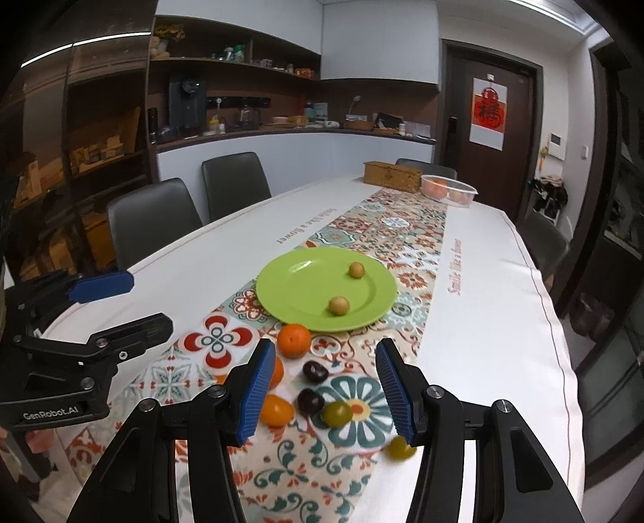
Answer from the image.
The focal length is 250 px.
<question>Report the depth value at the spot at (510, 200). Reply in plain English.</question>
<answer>The distance from the camera to the spot at (510, 200) is 1.799m.</answer>
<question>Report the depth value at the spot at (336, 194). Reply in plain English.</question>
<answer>The distance from the camera to the spot at (336, 194) is 0.890m.</answer>
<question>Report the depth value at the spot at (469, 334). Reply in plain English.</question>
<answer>The distance from the camera to the spot at (469, 334) is 0.317m.</answer>
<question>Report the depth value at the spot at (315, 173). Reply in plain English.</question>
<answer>The distance from the camera to the spot at (315, 173) is 1.858m.</answer>
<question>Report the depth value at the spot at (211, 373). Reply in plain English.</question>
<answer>The distance from the camera to the spot at (211, 373) is 0.255m.</answer>
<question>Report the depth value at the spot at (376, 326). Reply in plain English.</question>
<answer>The distance from the camera to the spot at (376, 326) is 0.334m.</answer>
